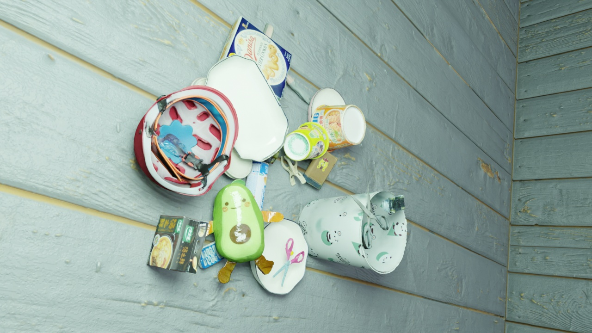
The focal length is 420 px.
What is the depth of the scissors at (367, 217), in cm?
109.5
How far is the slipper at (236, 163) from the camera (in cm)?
105.9
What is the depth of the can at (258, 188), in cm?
113.0
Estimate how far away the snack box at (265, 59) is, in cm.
112.0
